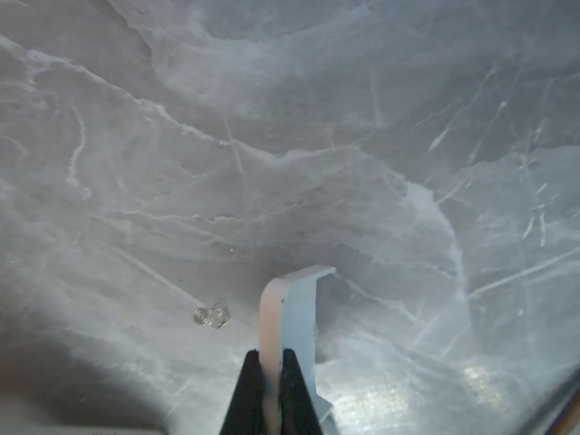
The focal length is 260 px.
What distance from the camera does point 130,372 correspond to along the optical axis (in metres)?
0.133

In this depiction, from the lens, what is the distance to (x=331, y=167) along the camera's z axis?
0.124 m

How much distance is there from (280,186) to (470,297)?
9.5 cm

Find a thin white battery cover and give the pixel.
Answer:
(290,307)

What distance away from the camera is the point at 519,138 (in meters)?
0.118

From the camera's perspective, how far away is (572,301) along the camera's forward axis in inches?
4.62

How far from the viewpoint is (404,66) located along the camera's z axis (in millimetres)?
120

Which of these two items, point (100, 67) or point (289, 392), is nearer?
point (289, 392)

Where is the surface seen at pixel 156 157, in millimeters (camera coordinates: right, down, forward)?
(-69, -29, 130)

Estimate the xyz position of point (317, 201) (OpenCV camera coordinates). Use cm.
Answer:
(1.2, -0.7, 12.4)

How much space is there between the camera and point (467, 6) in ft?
0.387

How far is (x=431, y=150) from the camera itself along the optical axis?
0.120 m

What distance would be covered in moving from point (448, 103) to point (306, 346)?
0.118m

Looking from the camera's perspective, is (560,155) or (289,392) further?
(560,155)

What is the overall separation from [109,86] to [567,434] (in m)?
0.255

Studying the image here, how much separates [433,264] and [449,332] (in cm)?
2.8

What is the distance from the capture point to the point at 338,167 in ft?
0.405
